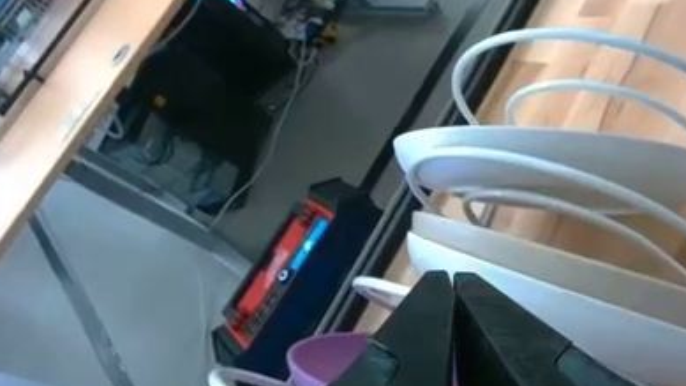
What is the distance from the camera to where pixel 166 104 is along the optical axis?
2.224m

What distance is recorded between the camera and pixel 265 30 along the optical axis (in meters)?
2.603

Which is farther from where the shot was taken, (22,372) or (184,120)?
(22,372)

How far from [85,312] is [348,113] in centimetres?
165.0

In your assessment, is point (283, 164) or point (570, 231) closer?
point (570, 231)

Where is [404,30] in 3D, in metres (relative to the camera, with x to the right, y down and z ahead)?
(0.253, -0.650, 2.277)

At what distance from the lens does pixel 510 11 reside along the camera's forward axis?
56.4 cm

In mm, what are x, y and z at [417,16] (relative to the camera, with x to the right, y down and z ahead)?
(301, -703, 2260)

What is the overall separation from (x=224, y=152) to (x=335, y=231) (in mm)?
1182

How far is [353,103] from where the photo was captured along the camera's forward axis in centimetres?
225.9

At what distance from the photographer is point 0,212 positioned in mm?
1667

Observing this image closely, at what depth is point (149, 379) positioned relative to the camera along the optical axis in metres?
2.254

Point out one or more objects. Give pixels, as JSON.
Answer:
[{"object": "purple dish", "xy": [334, 363]}]

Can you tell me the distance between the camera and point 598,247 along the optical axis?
39.4 centimetres

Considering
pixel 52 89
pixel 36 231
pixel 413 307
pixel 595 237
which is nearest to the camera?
pixel 413 307

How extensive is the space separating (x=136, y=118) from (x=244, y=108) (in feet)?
1.586

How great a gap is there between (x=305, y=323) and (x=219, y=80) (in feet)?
4.499

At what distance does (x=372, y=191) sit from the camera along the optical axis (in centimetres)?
194.4
